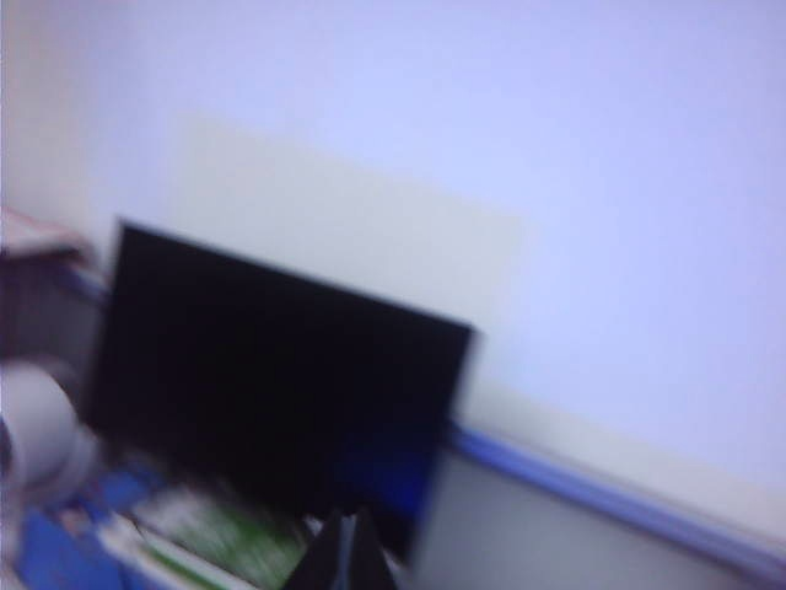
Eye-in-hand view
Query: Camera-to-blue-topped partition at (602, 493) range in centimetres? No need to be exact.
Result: ~67 cm
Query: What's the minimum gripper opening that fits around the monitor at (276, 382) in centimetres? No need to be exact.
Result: ~30 cm
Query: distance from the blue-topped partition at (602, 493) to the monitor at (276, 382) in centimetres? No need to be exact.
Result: ~42 cm
